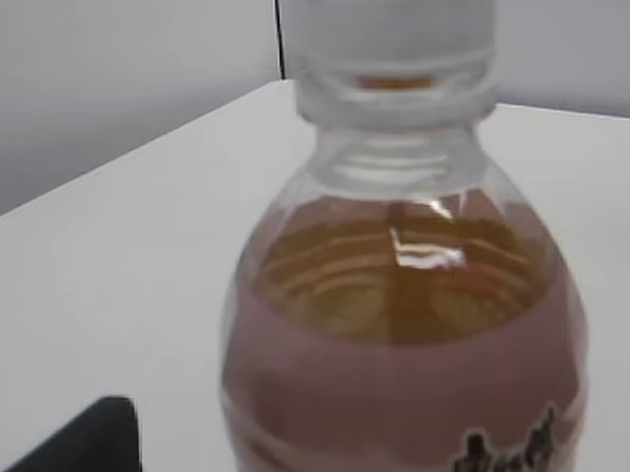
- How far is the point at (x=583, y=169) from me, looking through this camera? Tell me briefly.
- Estimated at 21.3 inches.
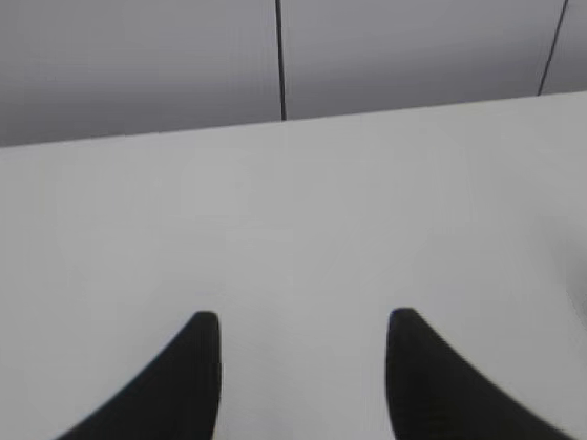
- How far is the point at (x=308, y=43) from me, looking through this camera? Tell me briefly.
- Estimated at 26.0 inches.
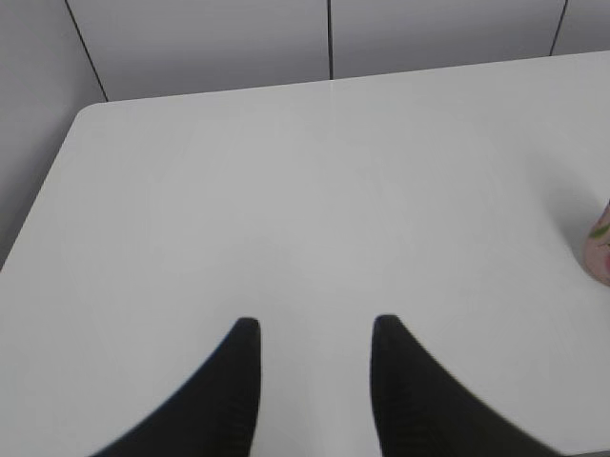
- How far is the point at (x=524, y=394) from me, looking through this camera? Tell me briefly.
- Estimated at 14.1 inches.
